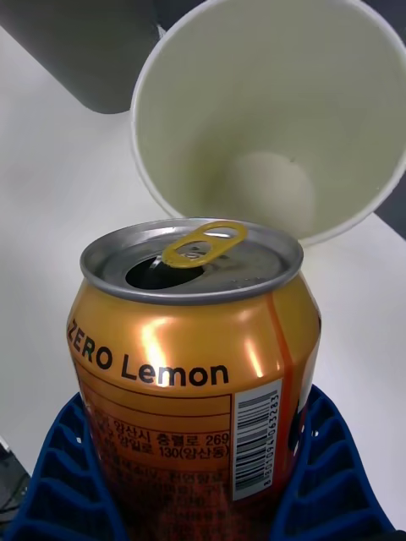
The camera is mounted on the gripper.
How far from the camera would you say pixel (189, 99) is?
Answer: Estimated at 12.2 inches.
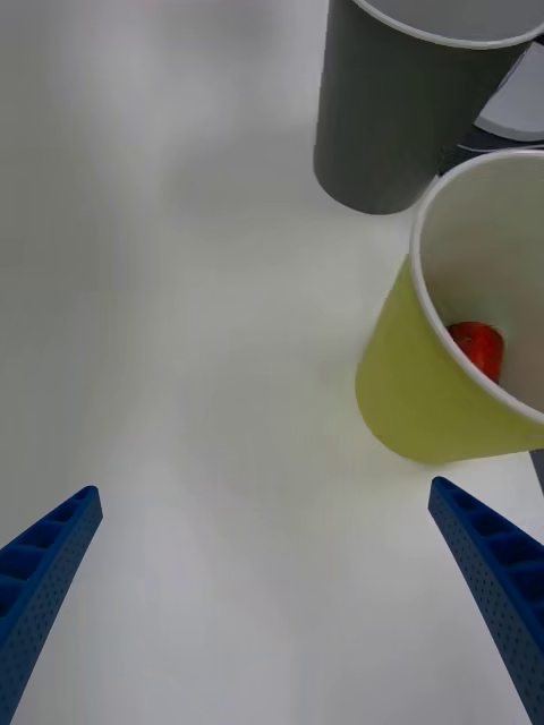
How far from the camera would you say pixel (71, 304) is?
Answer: Estimated at 19.1 inches.
